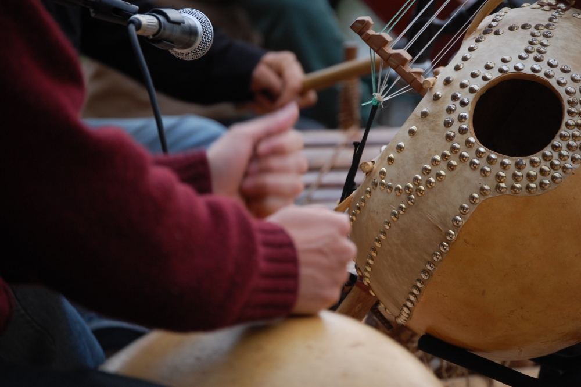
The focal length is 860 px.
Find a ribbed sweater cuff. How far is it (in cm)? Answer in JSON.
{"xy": [273, 276], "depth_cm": 90.0}
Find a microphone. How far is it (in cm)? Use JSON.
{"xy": [176, 31], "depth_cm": 99.2}
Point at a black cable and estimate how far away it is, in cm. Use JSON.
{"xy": [148, 84], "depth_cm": 113.5}
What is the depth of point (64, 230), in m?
0.822
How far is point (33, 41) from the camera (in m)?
0.822
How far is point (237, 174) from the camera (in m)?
1.108
